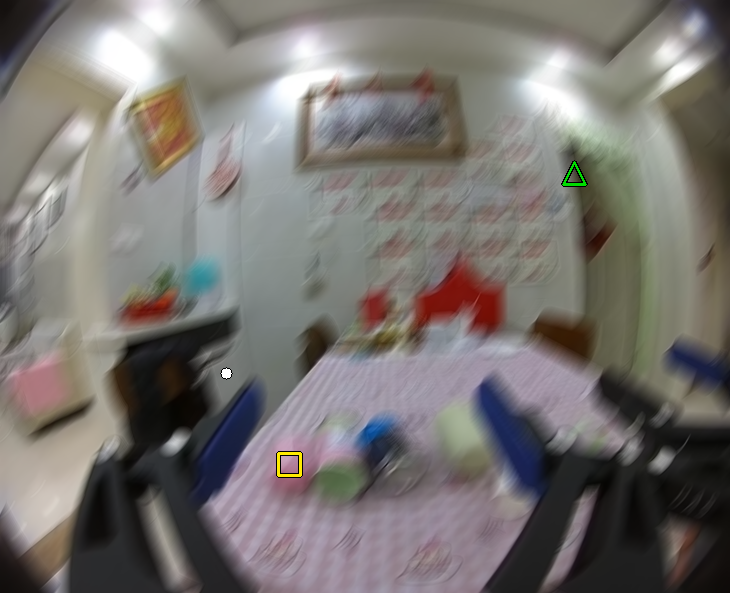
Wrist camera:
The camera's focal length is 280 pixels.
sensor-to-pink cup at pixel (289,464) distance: 1.0 ft
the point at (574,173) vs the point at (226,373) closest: the point at (226,373)
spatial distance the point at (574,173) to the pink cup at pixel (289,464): 9.7 ft
